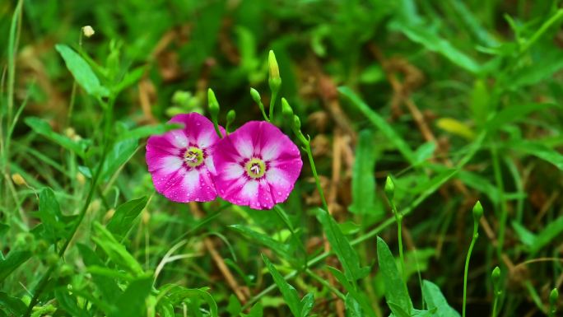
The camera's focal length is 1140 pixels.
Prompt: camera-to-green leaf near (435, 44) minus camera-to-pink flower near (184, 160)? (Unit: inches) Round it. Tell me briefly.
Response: I'd say 5 inches.

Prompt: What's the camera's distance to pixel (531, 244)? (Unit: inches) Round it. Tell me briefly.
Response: About 20 inches.

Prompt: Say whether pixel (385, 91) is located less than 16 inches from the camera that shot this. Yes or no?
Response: no

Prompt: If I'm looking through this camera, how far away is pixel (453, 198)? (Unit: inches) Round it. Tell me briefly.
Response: About 22 inches from the camera.

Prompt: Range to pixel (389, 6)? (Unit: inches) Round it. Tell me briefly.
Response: Roughly 25 inches.

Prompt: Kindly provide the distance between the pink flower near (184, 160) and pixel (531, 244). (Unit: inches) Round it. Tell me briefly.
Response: Looks like 7 inches.

